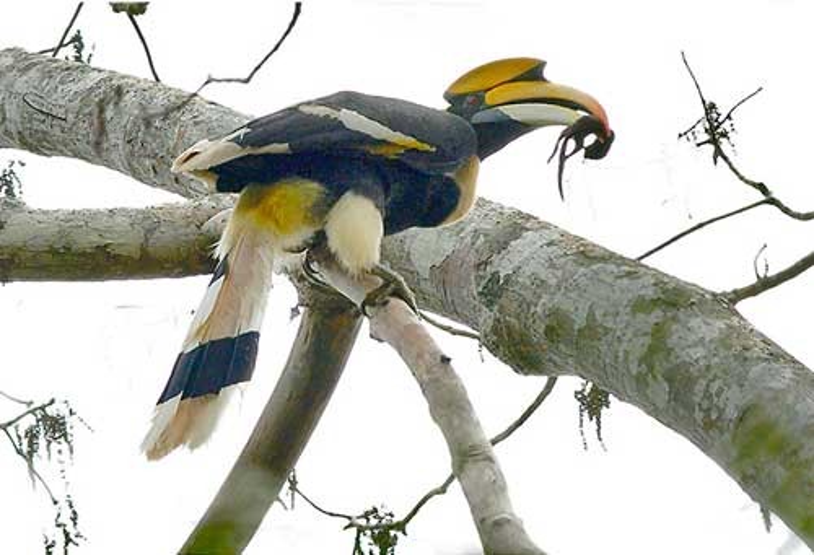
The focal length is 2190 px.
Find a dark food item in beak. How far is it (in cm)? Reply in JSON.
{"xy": [580, 145], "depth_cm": 379.5}
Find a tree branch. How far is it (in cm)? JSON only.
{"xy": [445, 412], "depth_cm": 308.5}
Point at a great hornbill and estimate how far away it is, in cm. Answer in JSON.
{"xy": [345, 202], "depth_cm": 373.9}
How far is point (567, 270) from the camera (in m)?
3.509
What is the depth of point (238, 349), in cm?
348.8
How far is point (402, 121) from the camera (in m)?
3.771
